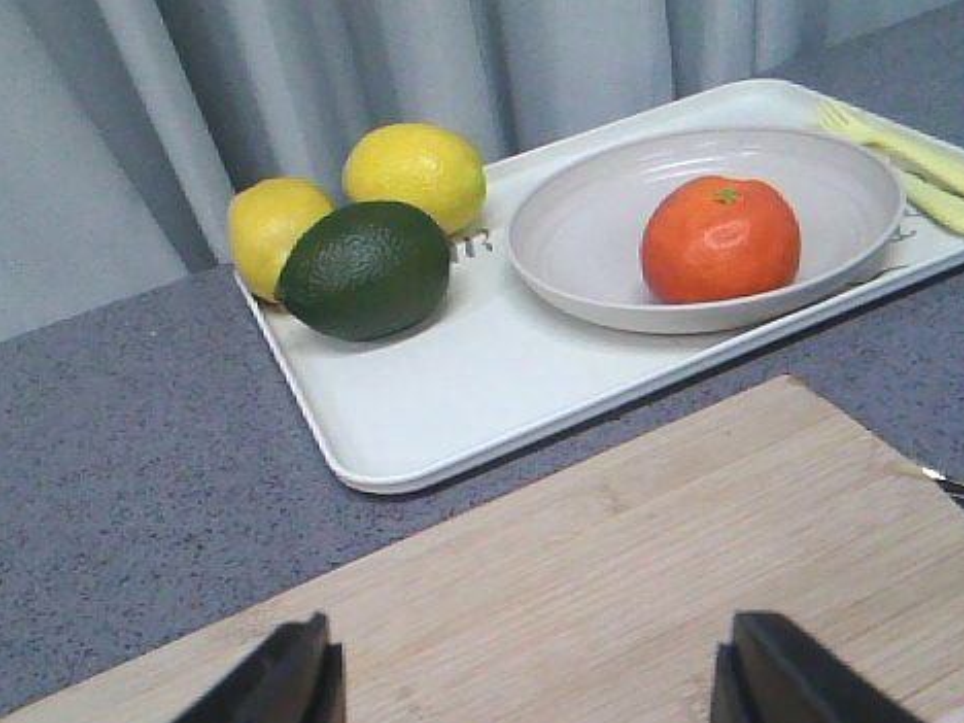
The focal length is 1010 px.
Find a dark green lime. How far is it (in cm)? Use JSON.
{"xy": [363, 274], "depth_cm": 47.0}
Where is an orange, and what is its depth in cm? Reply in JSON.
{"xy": [719, 242], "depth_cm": 43.2}
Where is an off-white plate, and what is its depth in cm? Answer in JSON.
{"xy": [573, 233], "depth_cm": 56.8}
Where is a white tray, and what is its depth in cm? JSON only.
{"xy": [505, 371], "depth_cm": 47.0}
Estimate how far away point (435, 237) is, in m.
0.489
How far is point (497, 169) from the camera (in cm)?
63.3
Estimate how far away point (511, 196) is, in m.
0.617
